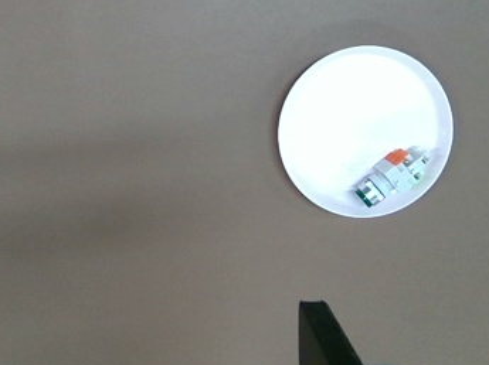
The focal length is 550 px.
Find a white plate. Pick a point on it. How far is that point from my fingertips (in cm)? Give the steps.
Where the fingertips would meet: at (137, 313), depth ~ 16.4 cm
White plate: at (366, 101), depth ~ 59.2 cm
Ahead = object depth - fingertip depth = 59.2 - 16.4 = 42.8 cm
Right of the fingertips ~ 21.9 cm
Down from the fingertips ~ -7.4 cm
Distance = sqrt(ahead**2 + right**2 + down**2) = sqrt(42.8**2 + 21.9**2 + (-7.4)**2) = 48.6 cm
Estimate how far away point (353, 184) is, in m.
0.603
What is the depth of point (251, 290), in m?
0.624
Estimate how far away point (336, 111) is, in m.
0.594
